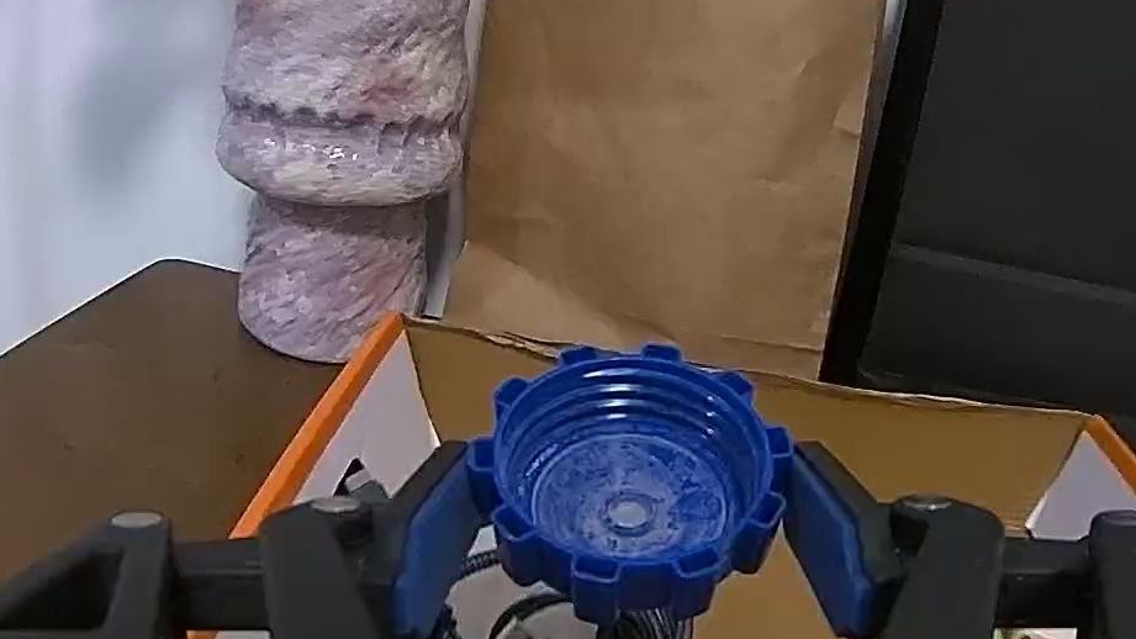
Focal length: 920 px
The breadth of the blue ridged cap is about 0.05 metres.
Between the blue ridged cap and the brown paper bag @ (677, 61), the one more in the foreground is the blue ridged cap.
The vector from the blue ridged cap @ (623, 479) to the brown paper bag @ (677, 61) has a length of 0.32 metres.
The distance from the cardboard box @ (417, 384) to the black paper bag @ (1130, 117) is 0.34 metres.
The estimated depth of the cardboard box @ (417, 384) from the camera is 0.39 metres.
